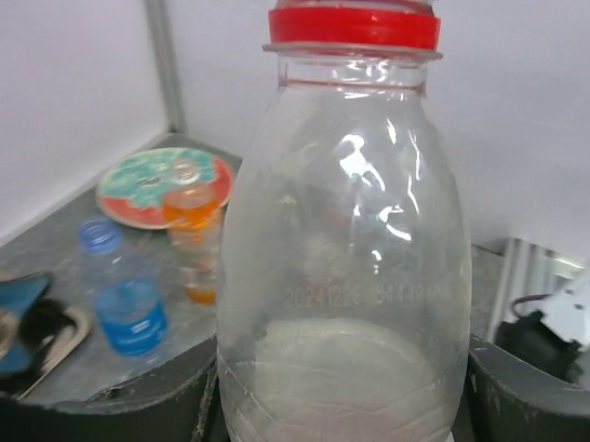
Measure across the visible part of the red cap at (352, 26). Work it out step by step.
Physical size ≈ 3.0 cm
Edge pixels: (270, 23), (439, 30)
Apparent size = √((439 - 270)² + (30 - 23)²) = 169 px
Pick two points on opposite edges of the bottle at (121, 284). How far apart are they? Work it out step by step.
Physical size ≈ 6.1 cm
Edge pixels: (95, 290), (155, 277)
Apparent size = √((155 - 95)² + (290 - 277)²) = 61 px
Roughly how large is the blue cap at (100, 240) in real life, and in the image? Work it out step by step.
Physical size ≈ 3.4 cm
Edge pixels: (100, 217), (100, 254)
Apparent size = 254 - 217 = 37 px
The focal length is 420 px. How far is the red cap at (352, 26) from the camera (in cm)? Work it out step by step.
Depth = focal length · physical size / apparent size = 420 · 3.0 / 169 = 7.5 cm
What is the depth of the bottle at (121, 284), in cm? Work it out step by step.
Depth = focal length · physical size / apparent size = 420 · 6.1 / 61 = 42.0 cm
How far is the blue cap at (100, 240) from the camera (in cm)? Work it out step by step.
Depth = focal length · physical size / apparent size = 420 · 3.4 / 37 = 38.6 cm
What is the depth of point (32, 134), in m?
0.636
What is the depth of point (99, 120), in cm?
73.6
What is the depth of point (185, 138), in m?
0.879
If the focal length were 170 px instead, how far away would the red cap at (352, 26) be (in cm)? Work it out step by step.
Depth = focal length · physical size / apparent size = 170 · 3.0 / 169 = 3.0 cm
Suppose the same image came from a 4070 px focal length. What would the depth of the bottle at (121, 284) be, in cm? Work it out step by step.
Depth = focal length · physical size / apparent size = 4070 · 6.1 / 61 = 407.0 cm
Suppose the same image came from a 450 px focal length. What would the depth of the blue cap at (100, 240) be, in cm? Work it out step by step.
Depth = focal length · physical size / apparent size = 450 · 3.4 / 37 = 41.4 cm
